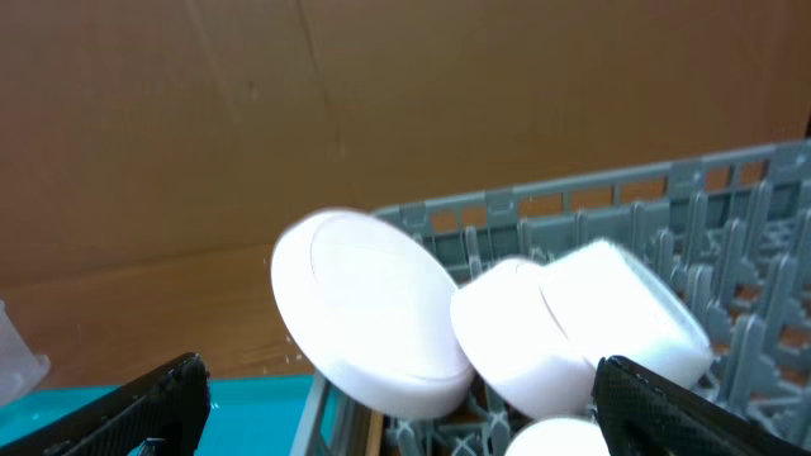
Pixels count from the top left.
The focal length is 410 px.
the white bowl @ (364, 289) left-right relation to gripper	Left
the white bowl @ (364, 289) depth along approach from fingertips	173 millimetres
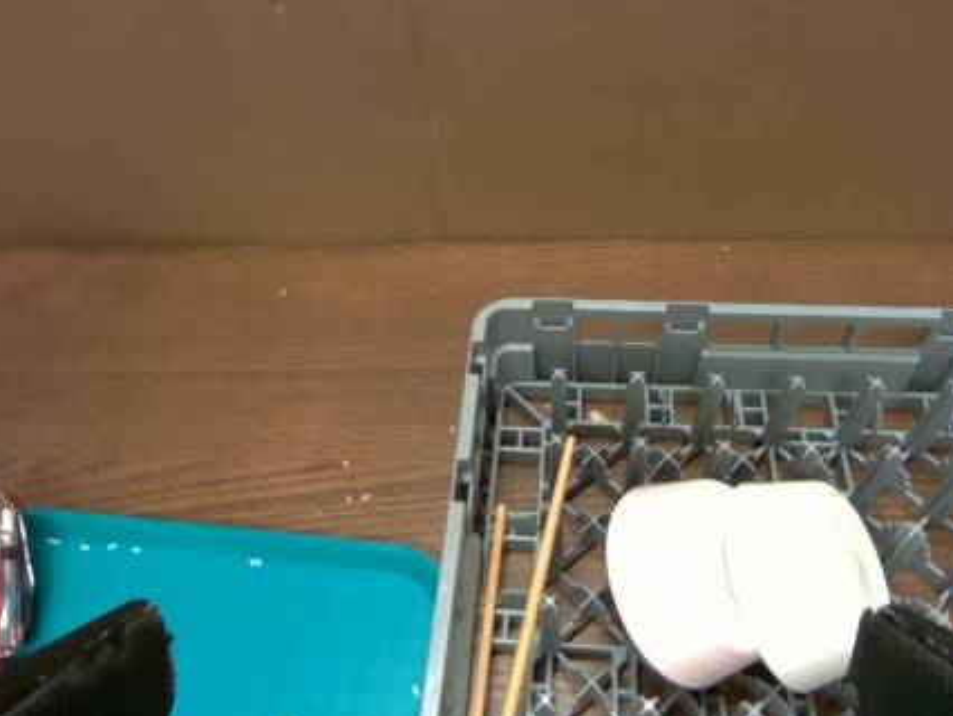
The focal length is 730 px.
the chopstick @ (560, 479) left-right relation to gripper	Right
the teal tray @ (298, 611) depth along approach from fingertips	311 millimetres
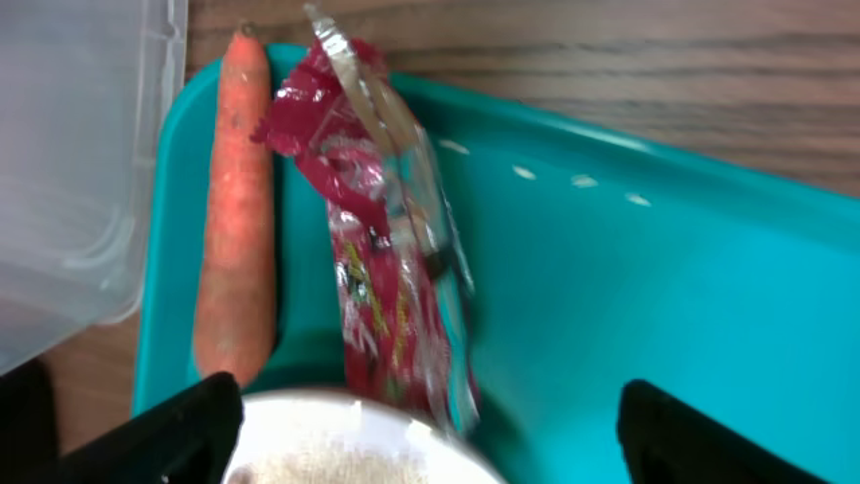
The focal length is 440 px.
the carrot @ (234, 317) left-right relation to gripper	Left
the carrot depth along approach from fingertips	55 millimetres
